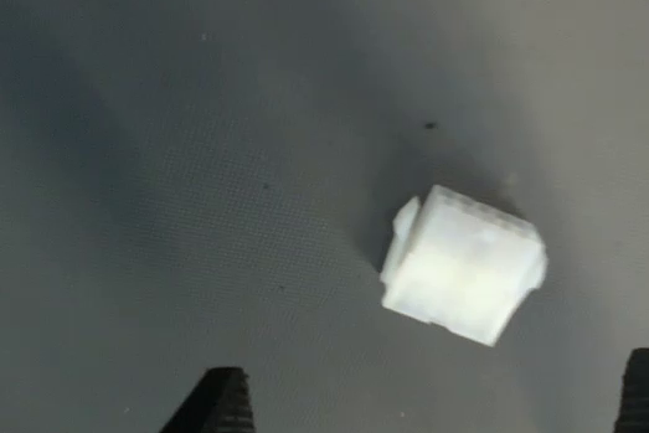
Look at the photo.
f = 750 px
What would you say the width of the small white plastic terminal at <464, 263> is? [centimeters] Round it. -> about 3 cm
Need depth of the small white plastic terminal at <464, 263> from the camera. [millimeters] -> about 152 mm
